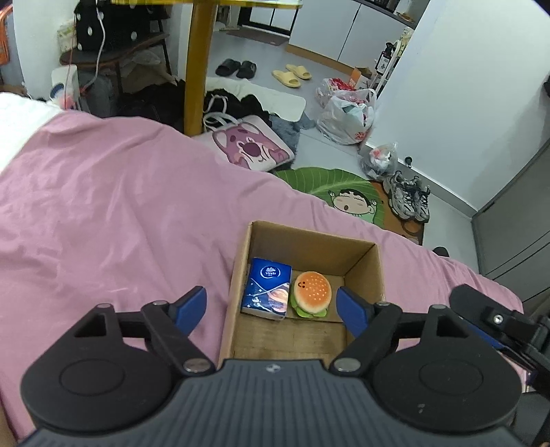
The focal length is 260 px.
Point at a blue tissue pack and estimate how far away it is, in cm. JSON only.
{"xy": [267, 289], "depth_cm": 28.7}
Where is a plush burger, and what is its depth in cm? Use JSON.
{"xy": [311, 292], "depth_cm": 28.5}
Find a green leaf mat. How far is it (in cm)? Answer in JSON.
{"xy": [327, 185], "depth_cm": 105.5}
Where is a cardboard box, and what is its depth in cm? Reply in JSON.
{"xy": [364, 271], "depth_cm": 28.5}
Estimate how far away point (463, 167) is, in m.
1.063
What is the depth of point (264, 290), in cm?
28.6
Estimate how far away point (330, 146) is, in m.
1.209
